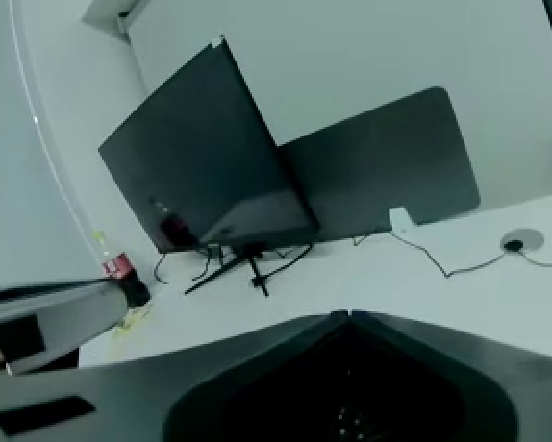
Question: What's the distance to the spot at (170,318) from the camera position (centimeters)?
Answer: around 73.2cm

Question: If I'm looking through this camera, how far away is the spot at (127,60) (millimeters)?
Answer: around 1106mm

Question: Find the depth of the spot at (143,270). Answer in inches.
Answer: around 42.7in

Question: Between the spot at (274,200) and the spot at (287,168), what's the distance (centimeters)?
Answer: around 7.3cm

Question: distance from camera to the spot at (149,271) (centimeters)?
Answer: around 109.4cm

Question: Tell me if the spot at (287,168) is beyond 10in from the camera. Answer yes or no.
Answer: yes

